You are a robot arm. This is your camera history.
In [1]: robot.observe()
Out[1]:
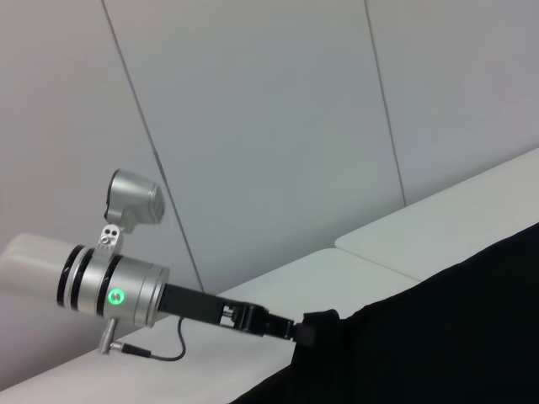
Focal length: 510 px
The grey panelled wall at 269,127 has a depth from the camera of 31.3 in.
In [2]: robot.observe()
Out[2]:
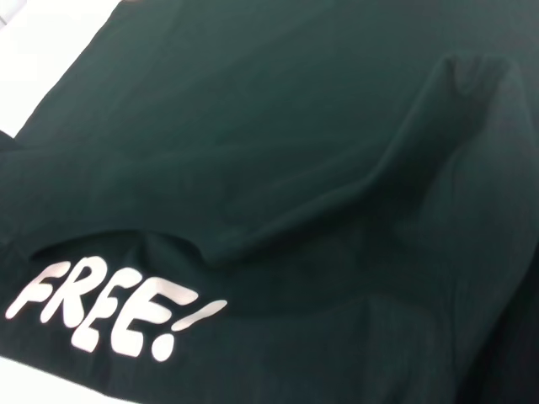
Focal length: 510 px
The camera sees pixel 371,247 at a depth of 10.5 in.
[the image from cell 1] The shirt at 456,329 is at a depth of 19.6 in.
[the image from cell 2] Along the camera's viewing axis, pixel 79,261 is 13.8 in out.
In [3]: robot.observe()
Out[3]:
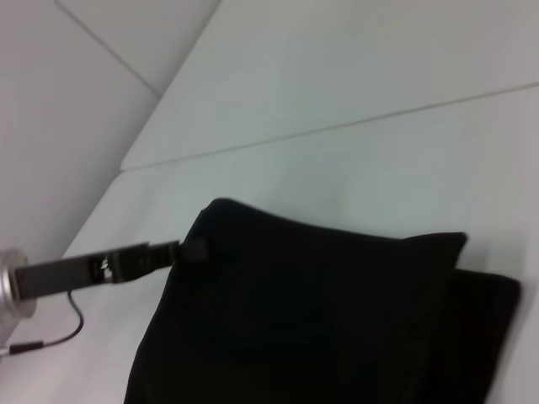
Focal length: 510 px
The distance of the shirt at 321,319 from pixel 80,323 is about 14.6 in.
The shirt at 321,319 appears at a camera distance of 13.9 in.
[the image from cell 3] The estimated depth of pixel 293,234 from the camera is 16.7 in.
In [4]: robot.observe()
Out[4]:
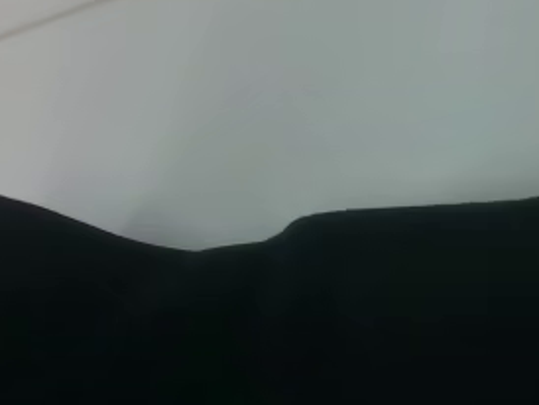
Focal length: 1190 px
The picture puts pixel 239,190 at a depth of 13.5 in.
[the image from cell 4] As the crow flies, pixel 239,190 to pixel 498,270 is 4.5 in.
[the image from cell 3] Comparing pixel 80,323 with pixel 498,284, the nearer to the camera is pixel 498,284.
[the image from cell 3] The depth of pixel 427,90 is 17.2 in.
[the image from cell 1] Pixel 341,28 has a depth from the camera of 31.6 in.
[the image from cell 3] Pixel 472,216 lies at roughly 13.0 in from the camera.
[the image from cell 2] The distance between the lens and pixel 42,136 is 19.7 in.
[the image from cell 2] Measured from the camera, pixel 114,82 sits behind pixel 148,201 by 5.9 in.
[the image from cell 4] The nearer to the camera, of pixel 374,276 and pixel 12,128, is pixel 374,276.
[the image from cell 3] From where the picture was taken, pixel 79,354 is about 22.3 in away.
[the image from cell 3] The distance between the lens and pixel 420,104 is 17.0 in.
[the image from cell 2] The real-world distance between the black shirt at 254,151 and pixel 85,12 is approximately 17.9 in.
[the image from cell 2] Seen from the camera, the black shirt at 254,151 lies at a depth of 13.8 in.
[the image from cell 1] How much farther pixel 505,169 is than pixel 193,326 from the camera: 9.5 in.
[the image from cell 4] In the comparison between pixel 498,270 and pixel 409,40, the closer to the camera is pixel 498,270.
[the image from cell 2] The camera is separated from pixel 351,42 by 15.3 in.
